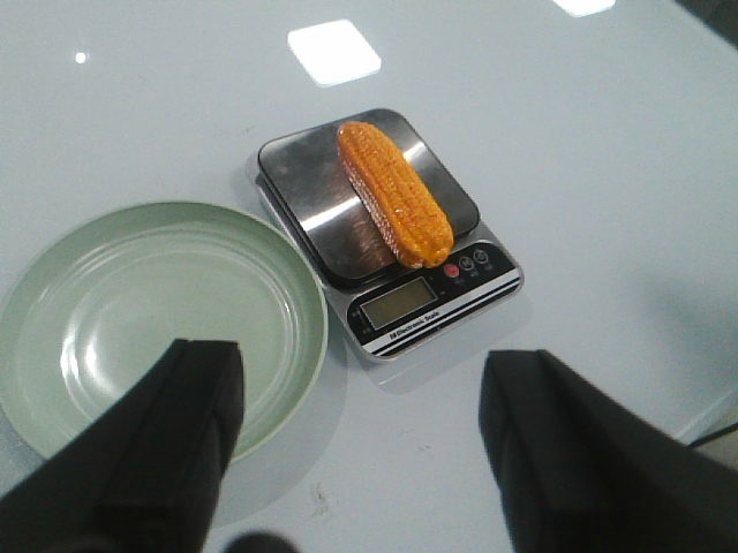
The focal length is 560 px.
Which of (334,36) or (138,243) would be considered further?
(334,36)

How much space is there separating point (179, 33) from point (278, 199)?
0.263 meters

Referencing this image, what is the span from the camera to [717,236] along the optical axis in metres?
0.527

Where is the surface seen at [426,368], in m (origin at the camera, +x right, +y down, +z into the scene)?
(0.040, 0.083, 0.400)

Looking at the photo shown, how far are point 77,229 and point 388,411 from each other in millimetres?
241

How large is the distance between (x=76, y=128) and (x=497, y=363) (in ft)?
1.553

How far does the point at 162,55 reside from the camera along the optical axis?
0.546m

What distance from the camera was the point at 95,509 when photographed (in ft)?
0.227

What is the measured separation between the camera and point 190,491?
7.9 centimetres

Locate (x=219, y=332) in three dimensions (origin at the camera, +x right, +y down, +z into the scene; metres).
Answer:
(-0.101, 0.055, 0.380)

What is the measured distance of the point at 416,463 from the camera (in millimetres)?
360

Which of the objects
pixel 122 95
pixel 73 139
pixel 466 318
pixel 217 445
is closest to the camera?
pixel 217 445

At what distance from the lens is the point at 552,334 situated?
1.427 feet

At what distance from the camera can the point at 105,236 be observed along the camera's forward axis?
39.5 centimetres

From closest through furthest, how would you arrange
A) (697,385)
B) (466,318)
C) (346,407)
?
(346,407) → (466,318) → (697,385)

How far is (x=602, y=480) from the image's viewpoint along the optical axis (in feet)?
0.261

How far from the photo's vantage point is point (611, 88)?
0.637m

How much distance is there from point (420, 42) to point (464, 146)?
0.530 feet

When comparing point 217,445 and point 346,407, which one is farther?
point 346,407

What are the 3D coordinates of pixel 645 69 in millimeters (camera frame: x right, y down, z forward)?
(323, -213, 669)

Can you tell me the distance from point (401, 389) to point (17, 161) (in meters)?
0.345

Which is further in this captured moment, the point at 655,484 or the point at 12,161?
the point at 12,161

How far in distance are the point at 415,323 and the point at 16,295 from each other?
25.3 cm
